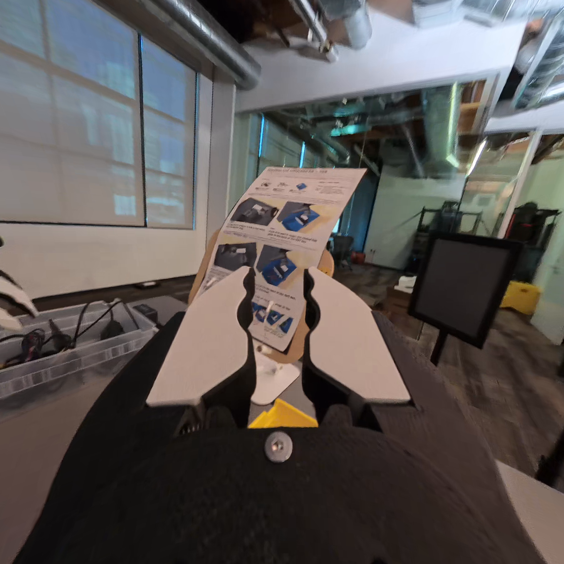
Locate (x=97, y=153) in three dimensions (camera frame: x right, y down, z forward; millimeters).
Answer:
(-1945, -1355, 2489)

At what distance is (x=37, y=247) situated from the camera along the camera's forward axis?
2.226m

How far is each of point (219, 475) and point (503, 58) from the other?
302.4 centimetres

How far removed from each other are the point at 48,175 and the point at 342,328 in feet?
10.651

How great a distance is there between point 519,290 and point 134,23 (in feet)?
20.971

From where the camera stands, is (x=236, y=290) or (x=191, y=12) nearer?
(x=236, y=290)

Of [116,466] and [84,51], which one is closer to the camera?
[116,466]

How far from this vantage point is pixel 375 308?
334.6 cm

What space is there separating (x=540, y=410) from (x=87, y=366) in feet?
8.740

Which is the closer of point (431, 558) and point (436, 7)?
point (431, 558)

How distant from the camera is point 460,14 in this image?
1.852m

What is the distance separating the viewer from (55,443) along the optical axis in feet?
1.215

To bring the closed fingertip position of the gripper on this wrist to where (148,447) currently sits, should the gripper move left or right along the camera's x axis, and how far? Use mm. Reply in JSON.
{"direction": "left", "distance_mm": 29}

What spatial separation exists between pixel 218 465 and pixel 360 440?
0.098ft

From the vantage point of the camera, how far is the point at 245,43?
3017 mm

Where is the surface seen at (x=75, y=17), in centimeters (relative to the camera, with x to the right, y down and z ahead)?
(-185.3, -237.2, 212.2)

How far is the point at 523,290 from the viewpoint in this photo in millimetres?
3977

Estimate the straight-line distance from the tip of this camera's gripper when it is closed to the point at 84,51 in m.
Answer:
3.525

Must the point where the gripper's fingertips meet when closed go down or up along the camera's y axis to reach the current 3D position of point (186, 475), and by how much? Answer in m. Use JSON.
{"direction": "down", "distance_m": 0.044}

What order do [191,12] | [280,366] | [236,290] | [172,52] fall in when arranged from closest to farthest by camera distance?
[236,290] < [280,366] < [191,12] < [172,52]

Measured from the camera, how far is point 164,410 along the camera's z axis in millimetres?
61

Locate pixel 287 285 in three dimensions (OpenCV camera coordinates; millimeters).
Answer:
(10, 6, 467)

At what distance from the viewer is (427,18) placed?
6.413 feet

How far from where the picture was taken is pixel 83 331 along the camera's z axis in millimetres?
601

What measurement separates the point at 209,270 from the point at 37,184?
2.765 meters

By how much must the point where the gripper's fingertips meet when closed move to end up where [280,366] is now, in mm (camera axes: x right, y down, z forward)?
(-3, 217, 443)

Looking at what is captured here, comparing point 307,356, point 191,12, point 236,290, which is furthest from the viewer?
point 191,12
